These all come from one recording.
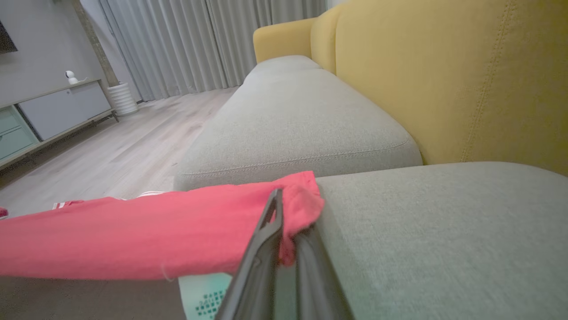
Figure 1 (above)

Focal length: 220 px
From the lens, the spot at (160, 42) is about 3.10 m away.
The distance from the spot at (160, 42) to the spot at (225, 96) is 1.36 m.
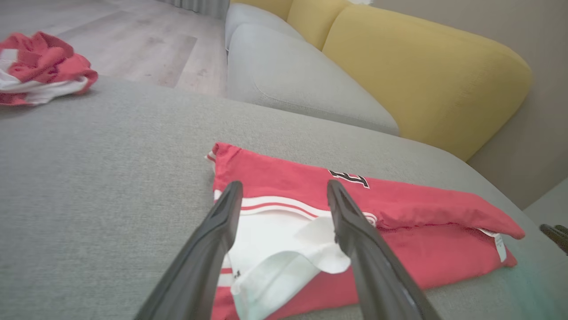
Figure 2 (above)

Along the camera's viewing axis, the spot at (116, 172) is 0.20 m out.
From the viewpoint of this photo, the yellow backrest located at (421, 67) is 0.77 m away.
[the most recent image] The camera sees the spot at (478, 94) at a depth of 0.63 m.
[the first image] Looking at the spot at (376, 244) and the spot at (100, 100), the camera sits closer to the spot at (376, 244).
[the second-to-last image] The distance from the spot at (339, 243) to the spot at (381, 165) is 0.29 m.
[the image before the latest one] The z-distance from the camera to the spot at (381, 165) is 0.43 m.
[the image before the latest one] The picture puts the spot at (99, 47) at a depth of 2.47 m.
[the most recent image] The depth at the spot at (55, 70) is 0.25 m.
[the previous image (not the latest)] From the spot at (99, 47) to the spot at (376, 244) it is 3.60 m.
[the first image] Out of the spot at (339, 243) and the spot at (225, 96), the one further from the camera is the spot at (225, 96).
